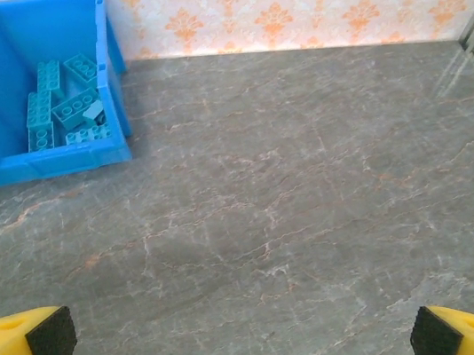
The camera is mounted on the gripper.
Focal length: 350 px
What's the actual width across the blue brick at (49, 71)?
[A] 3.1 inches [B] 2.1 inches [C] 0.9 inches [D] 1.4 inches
[D]
